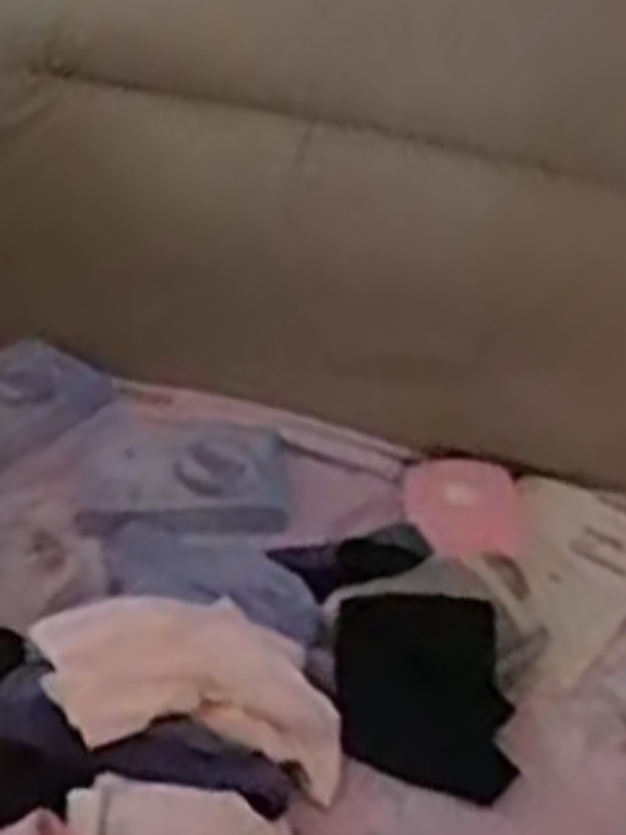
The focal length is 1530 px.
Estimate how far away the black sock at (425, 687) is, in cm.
128.7
